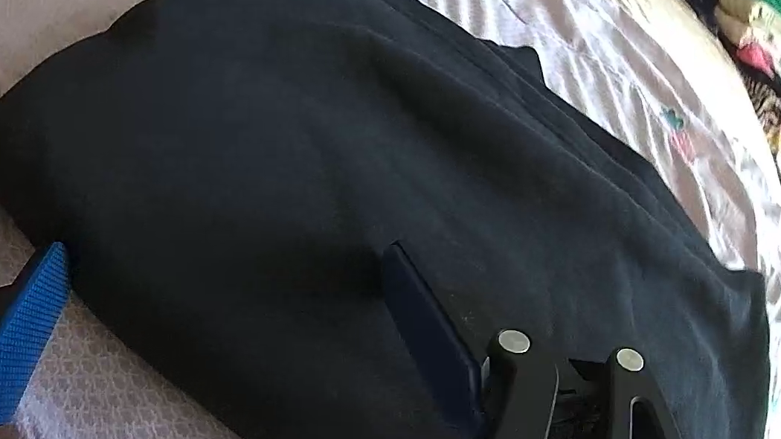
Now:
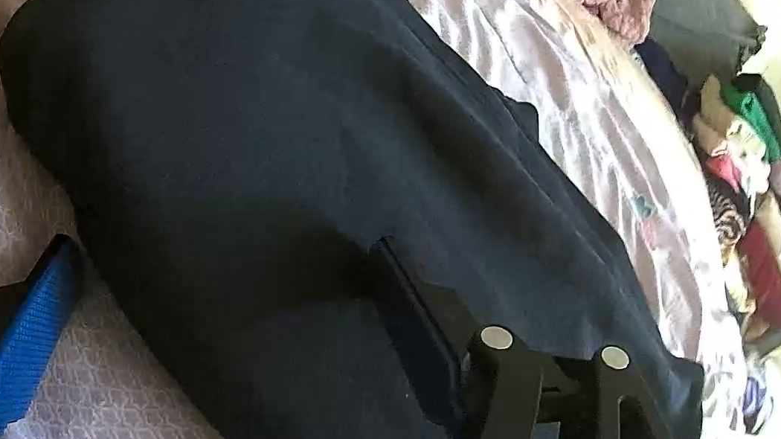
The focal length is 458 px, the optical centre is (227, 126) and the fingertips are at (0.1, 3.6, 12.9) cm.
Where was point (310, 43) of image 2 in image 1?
[274, 51]
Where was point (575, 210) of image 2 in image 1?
[593, 146]
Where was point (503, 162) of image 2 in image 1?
[495, 120]
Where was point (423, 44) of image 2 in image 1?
[404, 15]
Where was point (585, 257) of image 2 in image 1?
[605, 196]
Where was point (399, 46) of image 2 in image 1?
[370, 29]
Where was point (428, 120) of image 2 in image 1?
[409, 96]
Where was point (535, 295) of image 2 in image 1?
[554, 245]
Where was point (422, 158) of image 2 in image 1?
[407, 136]
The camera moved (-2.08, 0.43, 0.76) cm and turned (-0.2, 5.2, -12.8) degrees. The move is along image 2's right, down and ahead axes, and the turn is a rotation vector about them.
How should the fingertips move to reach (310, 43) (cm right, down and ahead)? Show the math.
Match in image 1: (274, 51)
Lens distortion: small
Corrected for the turn = (274, 51) rotated by (0.2, -5.2, 12.8) degrees = (248, 57)
Disparity in x = 248 − 310 = -62 px
Pixels from centre = 248 − 227 = 21 px
Depth = (focal length × move right − pixels from centre × move ahead) ÷ disparity = (458 × (-2.08) − 21 × 0.76) ÷ (-62) = (-952.64 − 15.96) ÷ (-62) = -968.6 ÷ (-62) = 15.6 cm
Right of the camera = (x − centre x) × depth ÷ focal length = (310 − 227) × 15.6 ÷ 458 = 2.8 cm
Down from the camera = (y − centre y) × depth ÷ focal length = (43 − 126) × 15.6 ÷ 458 = -2.8 cm
Offset = (right, down, depth) − fingertips = (2.8, -2.8, 15.6) − (0.1, 3.6, 12.9) = (2.7, -6.4, 2.7) cm
Would closing now pinch that exact spot? no
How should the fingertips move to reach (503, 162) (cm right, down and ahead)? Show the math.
Match in image 1: (495, 120)
Lens distortion: too large to triangulate
Depth by eye ≈ 15.8 cm
Right of the camera ≈ 11.0 cm
Down from the camera ≈ 1.5 cm
Offset = (right, down, depth) − fingertips = (11.0, 1.5, 15.8) − (0.1, 3.6, 12.9) = (10.9, -2.1, 2.9) cm
Would closing now pinch that exact spot? no
